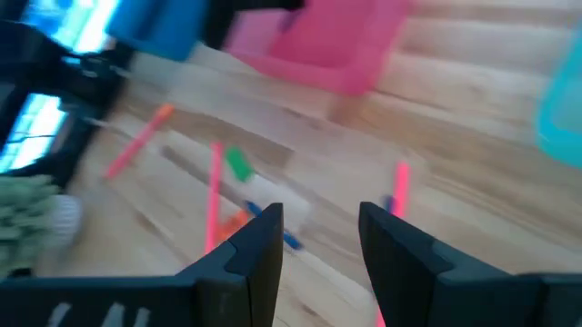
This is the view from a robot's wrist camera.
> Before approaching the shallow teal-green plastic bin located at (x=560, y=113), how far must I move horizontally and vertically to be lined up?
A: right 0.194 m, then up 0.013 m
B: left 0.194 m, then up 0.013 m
A
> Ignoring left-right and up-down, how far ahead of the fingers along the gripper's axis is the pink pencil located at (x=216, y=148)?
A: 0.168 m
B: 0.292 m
B
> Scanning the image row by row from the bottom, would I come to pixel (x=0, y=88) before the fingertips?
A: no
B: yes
A
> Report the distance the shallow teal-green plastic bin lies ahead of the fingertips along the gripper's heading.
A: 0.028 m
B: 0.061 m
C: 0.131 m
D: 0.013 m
C
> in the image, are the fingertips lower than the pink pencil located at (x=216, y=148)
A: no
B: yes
B
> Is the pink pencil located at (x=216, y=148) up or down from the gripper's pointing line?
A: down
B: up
A
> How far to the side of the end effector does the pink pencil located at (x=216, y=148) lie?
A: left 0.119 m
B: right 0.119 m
A
